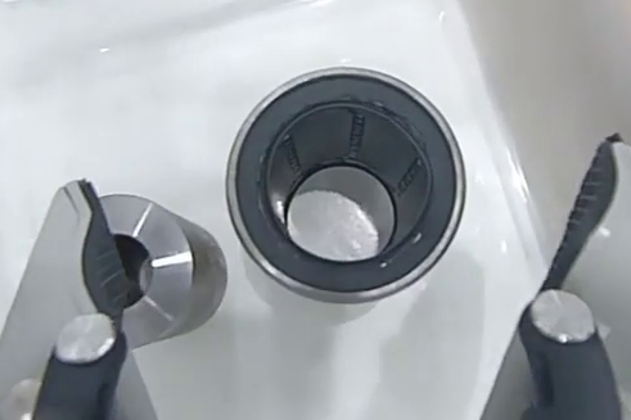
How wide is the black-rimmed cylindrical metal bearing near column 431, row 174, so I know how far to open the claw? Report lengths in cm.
5.1 centimetres wide.

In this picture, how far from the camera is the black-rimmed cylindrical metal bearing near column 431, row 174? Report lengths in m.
It's 0.132 metres away.

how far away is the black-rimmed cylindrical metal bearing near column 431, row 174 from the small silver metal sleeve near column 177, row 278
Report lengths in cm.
~6.5 centimetres

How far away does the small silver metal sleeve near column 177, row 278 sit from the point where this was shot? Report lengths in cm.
The small silver metal sleeve near column 177, row 278 sits about 14.6 centimetres away.

